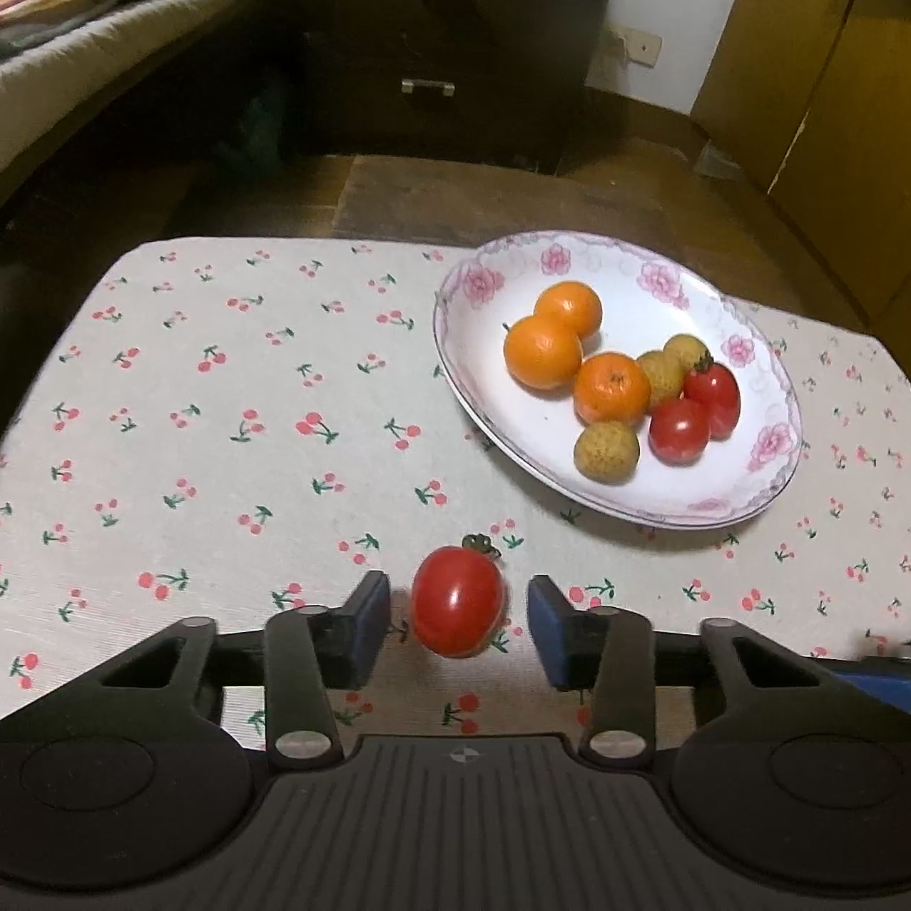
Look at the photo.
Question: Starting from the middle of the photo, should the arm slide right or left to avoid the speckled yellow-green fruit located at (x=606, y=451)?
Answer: left

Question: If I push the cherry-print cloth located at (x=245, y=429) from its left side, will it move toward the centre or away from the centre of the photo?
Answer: toward the centre

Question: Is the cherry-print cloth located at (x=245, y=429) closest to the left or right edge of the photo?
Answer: left

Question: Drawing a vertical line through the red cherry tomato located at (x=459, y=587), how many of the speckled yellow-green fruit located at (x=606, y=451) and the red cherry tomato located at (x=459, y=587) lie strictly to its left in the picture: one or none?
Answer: none

